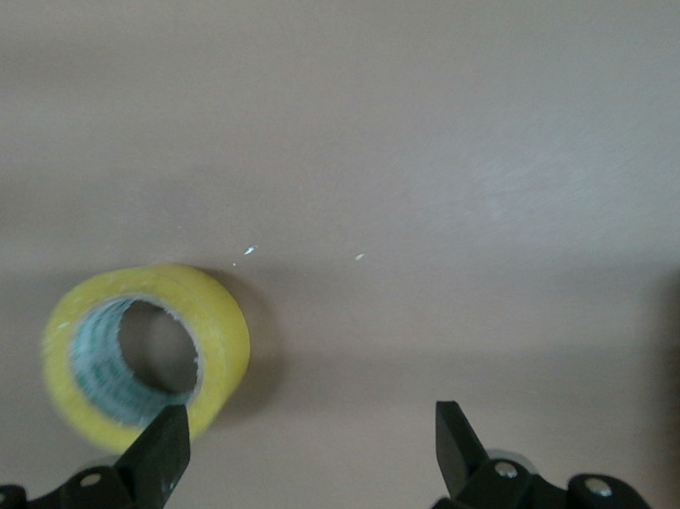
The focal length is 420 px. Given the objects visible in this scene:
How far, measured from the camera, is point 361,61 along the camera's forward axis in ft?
0.88

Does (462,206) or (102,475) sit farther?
(462,206)

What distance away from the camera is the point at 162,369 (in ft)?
0.90

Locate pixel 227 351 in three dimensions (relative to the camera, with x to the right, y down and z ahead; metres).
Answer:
(-0.063, 0.054, 0.235)

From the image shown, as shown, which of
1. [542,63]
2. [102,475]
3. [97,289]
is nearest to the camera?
[102,475]

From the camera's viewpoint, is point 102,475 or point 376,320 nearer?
point 102,475

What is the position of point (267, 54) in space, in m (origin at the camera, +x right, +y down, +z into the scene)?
(-0.046, -0.128, 0.269)

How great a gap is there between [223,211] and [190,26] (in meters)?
0.12

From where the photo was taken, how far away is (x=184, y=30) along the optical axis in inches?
10.62

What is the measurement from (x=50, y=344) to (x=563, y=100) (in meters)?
0.34

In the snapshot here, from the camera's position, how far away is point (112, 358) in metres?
0.26

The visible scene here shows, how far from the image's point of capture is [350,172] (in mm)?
270

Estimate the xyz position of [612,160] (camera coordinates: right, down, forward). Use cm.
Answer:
(17.2, -6.0, 26.4)

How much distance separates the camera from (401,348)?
0.896ft

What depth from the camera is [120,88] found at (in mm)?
271

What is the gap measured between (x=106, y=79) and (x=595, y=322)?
0.35 m

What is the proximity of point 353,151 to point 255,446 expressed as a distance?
20.5 cm

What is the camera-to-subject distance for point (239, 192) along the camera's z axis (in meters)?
0.27

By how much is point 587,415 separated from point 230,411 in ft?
0.77

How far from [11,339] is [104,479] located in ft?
0.79

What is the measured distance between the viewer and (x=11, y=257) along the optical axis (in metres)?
0.28

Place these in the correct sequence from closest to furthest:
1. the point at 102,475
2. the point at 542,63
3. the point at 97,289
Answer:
the point at 102,475 < the point at 97,289 < the point at 542,63
